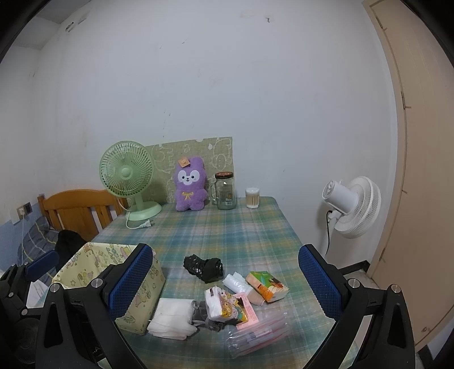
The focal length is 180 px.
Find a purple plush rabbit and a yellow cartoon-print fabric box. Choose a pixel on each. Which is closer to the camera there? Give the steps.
Purple plush rabbit: at (189, 178), depth ≈ 69.1 cm
Yellow cartoon-print fabric box: at (93, 258), depth ≈ 31.7 cm
Compare the depths: 31.7 < 69.1
Closer to the camera: yellow cartoon-print fabric box
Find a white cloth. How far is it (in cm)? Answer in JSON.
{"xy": [172, 318], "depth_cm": 22.4}
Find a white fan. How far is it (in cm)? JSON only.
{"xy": [357, 201], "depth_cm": 58.8}
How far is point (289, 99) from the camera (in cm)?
65.5
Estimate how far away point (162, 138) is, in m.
0.712
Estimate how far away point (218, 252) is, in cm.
44.1
